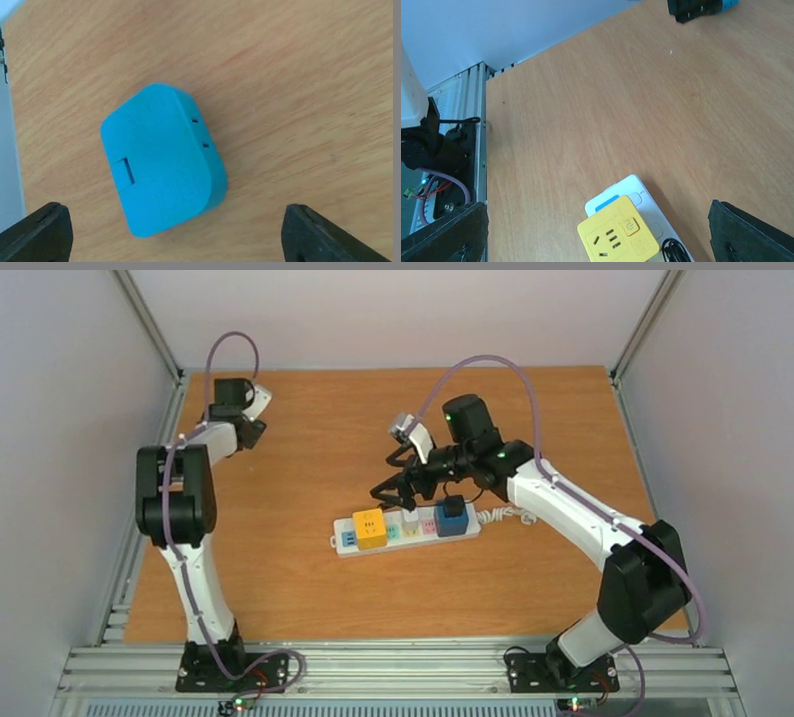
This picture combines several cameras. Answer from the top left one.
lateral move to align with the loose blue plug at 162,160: Left: 0.7 cm.
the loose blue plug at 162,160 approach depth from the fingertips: 4.6 cm.
